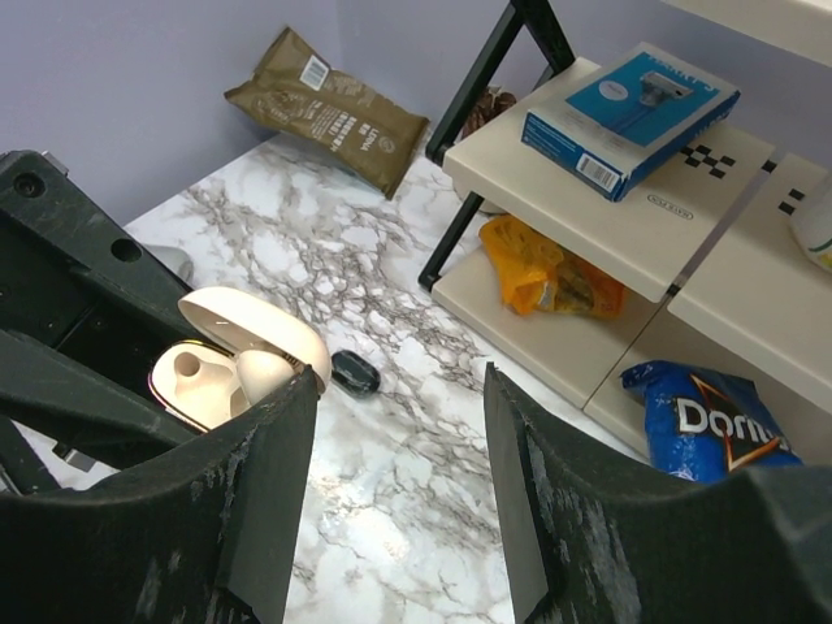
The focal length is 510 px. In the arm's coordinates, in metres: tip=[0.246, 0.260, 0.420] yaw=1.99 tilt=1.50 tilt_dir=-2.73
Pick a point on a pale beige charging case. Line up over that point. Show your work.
Pale beige charging case: pixel (203, 384)
Going straight down, the gripper lands at: (397, 591)
Error right in the image ≈ -0.061 m
Error up in the image ≈ 0.004 m
Image right, in the arm's axes = (cos(yaw), sin(yaw)) = (cos(1.99), sin(1.99)) = (-0.407, 0.913)
Image up, in the arm's axes = (-sin(yaw), cos(yaw)) = (-0.913, -0.407)
Move = error right × image right + error up × image up = -0.061 × (-0.407, 0.913) + 0.004 × (-0.913, -0.407) = (0.021, -0.057) m
New position = tip + move = (0.246, 0.260) + (0.021, -0.057) = (0.267, 0.203) m
Length of the move = √(0.021² + (-0.057)²) = 0.061 m
Lined up before the move (within 0.02 m)? 0.061 ≥ 0.02, so no
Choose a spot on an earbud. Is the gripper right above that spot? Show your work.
Earbud: pixel (264, 371)
Going straight down, the gripper lands at: (397, 591)
Error right in the image ≈ -0.037 m
Error up in the image ≈ -0.001 m
Image right, in the arm's axes = (cos(yaw), sin(yaw)) = (cos(1.99), sin(1.99)) = (-0.407, 0.913)
Image up, in the arm's axes = (-sin(yaw), cos(yaw)) = (-0.913, -0.407)
Move = error right × image right + error up × image up = -0.037 × (-0.407, 0.913) + (-0.001) × (-0.913, -0.407) = (0.016, -0.033) m
New position = tip + move = (0.246, 0.260) + (0.016, -0.033) = (0.262, 0.227) m
Length of the move = √(0.016² + (-0.033)²) = 0.037 m
Lined up (within 0.02 m)? 0.037 ≥ 0.02, so no
